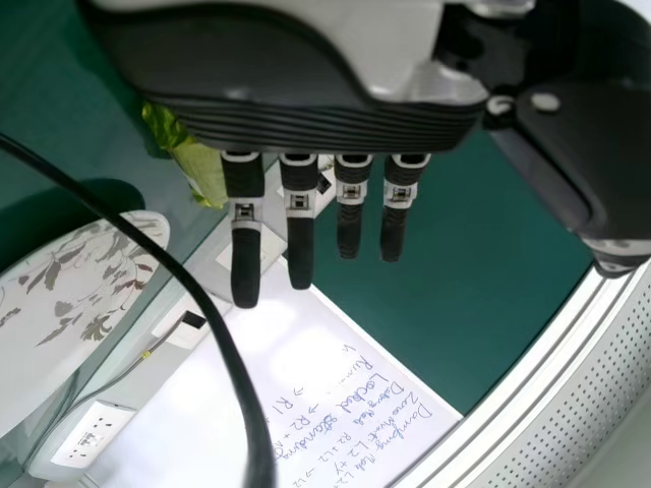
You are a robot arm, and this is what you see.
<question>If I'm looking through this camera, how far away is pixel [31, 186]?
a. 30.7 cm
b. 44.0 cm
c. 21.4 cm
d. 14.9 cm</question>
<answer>d.</answer>
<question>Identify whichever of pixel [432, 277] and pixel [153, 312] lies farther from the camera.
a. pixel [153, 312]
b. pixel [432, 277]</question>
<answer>b.</answer>
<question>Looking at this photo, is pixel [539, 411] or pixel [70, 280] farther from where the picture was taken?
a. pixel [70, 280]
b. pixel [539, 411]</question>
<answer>b.</answer>
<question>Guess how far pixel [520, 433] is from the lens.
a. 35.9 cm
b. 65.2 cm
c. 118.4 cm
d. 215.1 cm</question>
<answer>b.</answer>
